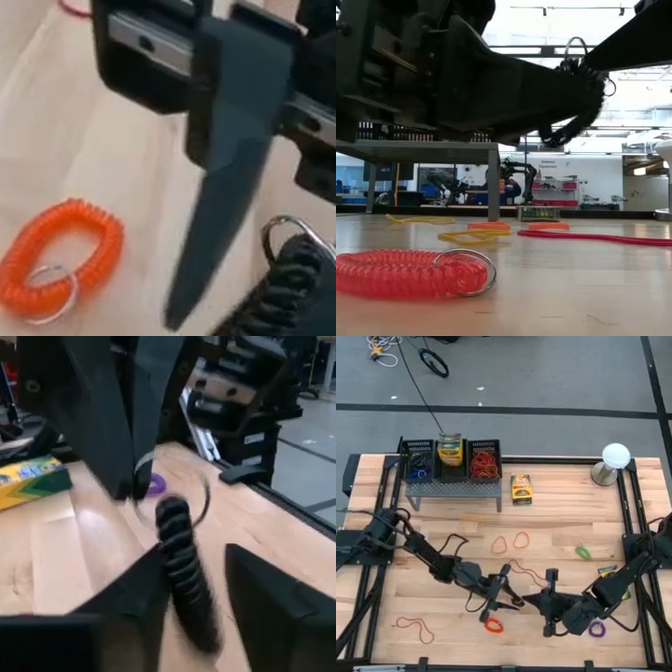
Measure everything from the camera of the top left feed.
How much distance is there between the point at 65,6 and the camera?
0.39m

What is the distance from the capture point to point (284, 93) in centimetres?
15.0

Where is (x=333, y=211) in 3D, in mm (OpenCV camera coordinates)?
(92, 24, 295)

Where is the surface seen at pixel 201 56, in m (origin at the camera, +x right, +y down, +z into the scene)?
(0.010, -0.031, 0.160)

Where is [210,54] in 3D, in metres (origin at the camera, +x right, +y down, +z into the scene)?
(0.012, -0.031, 0.158)

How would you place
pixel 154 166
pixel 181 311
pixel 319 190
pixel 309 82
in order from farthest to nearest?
pixel 154 166 > pixel 319 190 > pixel 309 82 > pixel 181 311

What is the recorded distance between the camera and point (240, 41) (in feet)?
0.50

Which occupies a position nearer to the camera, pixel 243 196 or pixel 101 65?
pixel 243 196

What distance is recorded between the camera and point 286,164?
317 millimetres

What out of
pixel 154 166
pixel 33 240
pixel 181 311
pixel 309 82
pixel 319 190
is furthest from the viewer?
pixel 154 166

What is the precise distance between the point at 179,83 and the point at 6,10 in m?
0.20

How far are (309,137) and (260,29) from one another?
0.126ft

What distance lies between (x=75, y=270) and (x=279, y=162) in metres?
0.14

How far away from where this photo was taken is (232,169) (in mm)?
143

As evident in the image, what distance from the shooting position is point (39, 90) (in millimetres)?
324

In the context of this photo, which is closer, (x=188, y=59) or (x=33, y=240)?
(x=188, y=59)

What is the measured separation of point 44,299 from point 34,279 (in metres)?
0.01

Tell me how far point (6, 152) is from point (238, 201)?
175mm

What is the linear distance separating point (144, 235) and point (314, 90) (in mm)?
123

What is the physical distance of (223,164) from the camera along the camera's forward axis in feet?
0.47

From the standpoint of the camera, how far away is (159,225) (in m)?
0.27

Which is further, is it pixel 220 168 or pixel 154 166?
pixel 154 166

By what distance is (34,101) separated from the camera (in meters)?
0.32
